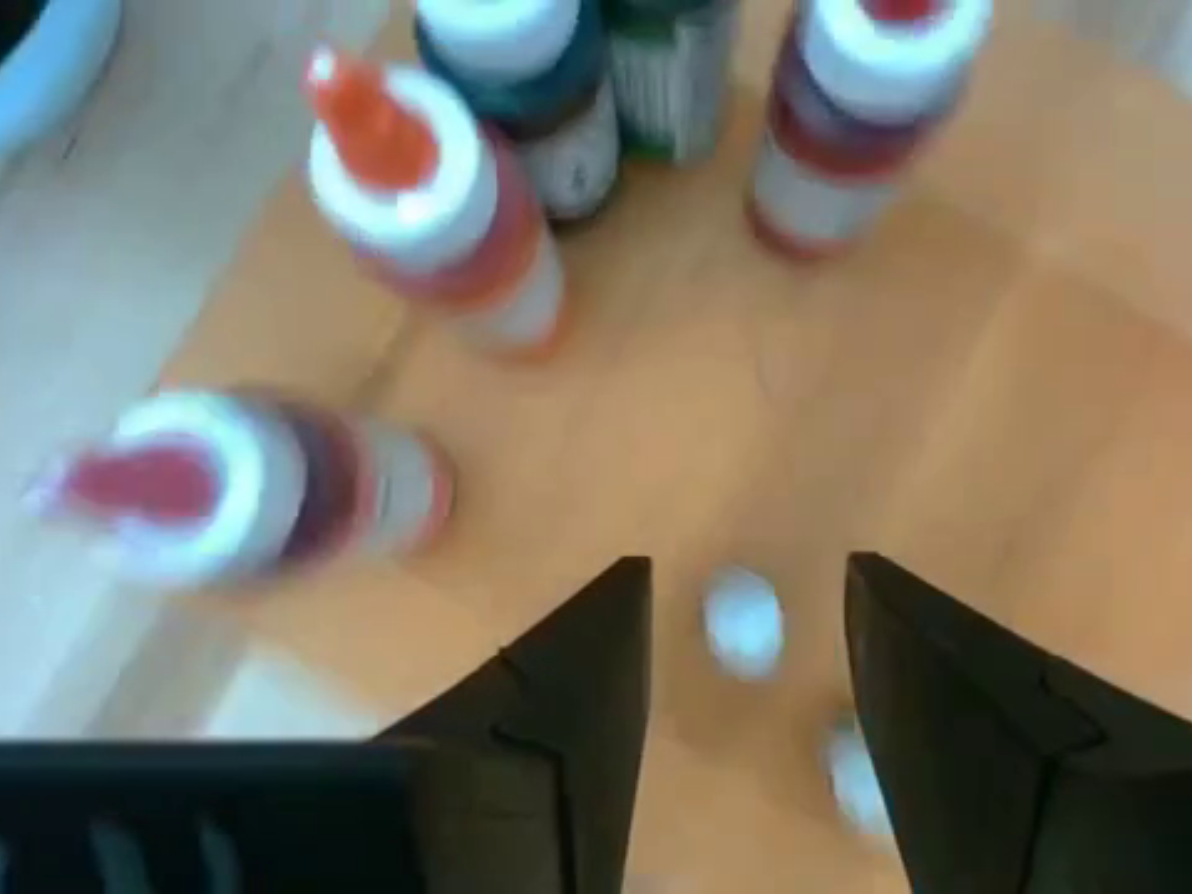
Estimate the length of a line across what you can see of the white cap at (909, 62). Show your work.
Real size ≈ 2.6 cm
Endpoints: (805, 62), (969, 62)
Size in pixels = 969 - 805 = 164 px
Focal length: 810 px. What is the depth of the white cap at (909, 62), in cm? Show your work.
Depth = focal length · real size / size in pixels = 810 · 2.6 / 164 = 12.8 cm
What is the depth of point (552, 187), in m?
0.179
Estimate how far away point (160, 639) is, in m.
0.214
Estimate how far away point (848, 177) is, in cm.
15.6
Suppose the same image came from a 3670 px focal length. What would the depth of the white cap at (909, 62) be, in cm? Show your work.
Depth = focal length · real size / size in pixels = 3670 · 2.6 / 164 = 58.2 cm
